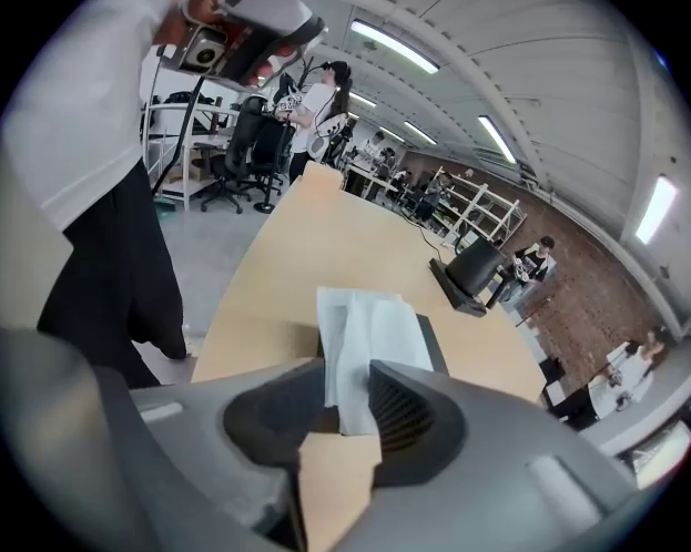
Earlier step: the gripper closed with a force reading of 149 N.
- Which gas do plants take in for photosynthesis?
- Carbon dioxide
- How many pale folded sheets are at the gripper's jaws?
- There is one pale folded sheet there.
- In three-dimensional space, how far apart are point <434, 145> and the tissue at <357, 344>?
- 7.10 m
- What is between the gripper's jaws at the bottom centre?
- It is a thin, pale white sheet that looks like a tissue or cloth.
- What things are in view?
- A gripper, a wooden-topped table, a pale folded cloth or tissue, a black object, office chairs, shelves, ceiling lights and several people.
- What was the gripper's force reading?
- 149 N
